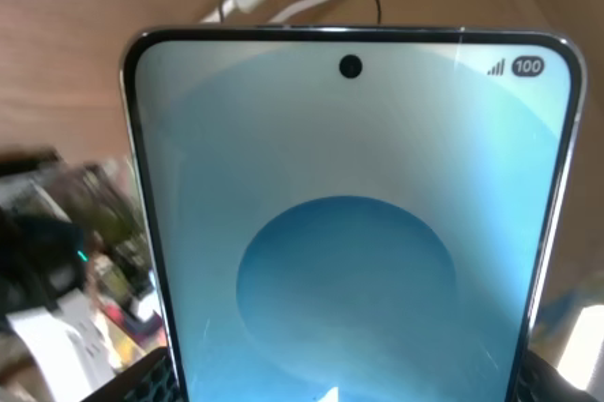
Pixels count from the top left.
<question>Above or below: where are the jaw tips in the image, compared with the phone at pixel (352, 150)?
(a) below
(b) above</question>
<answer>a</answer>
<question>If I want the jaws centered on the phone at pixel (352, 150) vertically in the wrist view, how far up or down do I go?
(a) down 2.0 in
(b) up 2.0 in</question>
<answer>b</answer>
